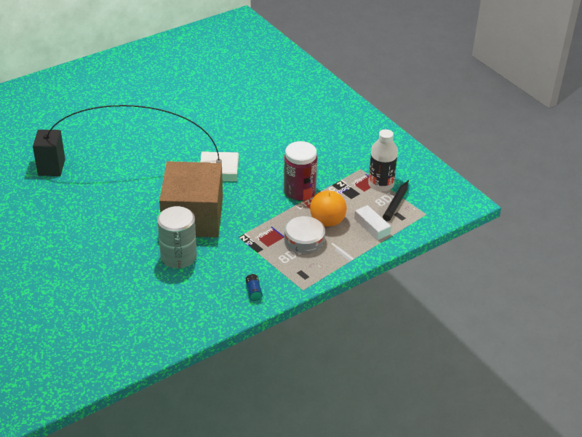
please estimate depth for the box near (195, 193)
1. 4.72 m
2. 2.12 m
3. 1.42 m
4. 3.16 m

2. 2.12 m

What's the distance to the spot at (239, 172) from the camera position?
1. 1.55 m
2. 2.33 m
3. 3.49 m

2. 2.33 m

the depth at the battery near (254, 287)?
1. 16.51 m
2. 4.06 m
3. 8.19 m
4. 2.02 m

4. 2.02 m

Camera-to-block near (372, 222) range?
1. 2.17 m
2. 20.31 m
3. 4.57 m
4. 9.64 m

1. 2.17 m

